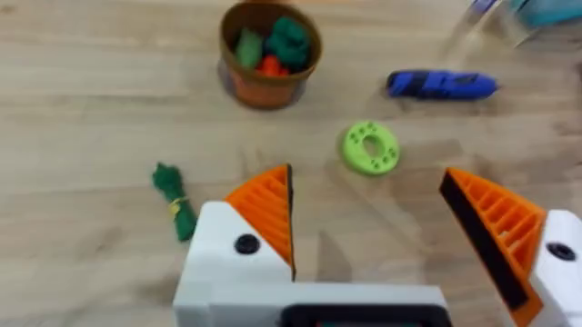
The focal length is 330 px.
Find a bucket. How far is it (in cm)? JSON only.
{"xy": [265, 92], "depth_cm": 44.9}
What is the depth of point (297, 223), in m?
0.46
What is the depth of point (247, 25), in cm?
49.1
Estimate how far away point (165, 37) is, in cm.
52.0
